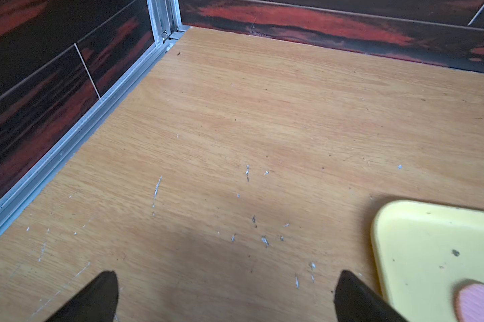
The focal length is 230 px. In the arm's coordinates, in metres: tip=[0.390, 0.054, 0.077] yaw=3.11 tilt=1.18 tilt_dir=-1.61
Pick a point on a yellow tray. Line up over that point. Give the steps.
Yellow tray: at (441, 248)
Going straight down, the gripper lands at: (220, 311)
Offset right in the picture ~ 0.166 m
Offset up in the picture ~ 0.036 m
Picture right, in the arm's axes = (cos(yaw), sin(yaw)) = (cos(3.11), sin(3.11)) = (-1.000, 0.032)
Picture up, in the arm's axes = (-sin(yaw), cos(yaw)) = (-0.032, -1.000)
Move = offset right * picture right + offset up * picture up = 0.166 * (-1.000, 0.032) + 0.036 * (-0.032, -1.000) = (-0.167, -0.031) m
New position = tip + move = (0.390, 0.054) + (-0.167, -0.031) = (0.223, 0.023) m
Distance to move = sqrt((-0.167)**2 + (-0.031)**2) = 0.170 m
Lined up already (within 0.02 m)? 0.170 >= 0.02, so no
